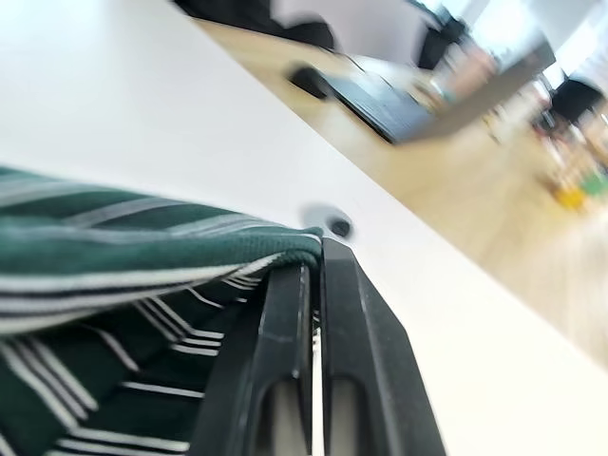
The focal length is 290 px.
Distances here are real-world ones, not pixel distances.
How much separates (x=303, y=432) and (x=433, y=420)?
0.026 m

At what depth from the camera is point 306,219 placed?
10.71 inches

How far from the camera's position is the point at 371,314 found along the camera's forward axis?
0.063m

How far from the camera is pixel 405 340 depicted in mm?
61

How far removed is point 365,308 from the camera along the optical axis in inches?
2.52

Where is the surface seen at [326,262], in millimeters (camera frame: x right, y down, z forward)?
(5, 5, 74)

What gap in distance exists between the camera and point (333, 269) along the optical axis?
72 millimetres

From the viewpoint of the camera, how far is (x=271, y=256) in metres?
0.075

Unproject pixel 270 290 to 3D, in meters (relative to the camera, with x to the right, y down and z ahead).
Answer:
(-0.009, 0.011, 0.068)

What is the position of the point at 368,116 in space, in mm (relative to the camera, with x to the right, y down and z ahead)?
(107, -221, 508)

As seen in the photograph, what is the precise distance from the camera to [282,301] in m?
0.065

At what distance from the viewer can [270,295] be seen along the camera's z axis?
6.6cm

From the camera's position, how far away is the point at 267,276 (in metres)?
0.073

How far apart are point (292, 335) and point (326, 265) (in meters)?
0.021
